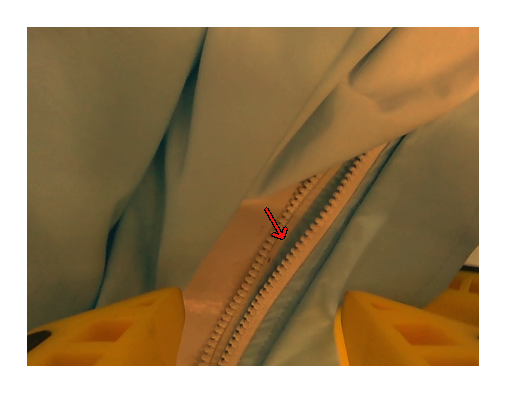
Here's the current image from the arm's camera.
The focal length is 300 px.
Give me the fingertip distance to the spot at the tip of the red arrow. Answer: Approximately 2.6 cm.
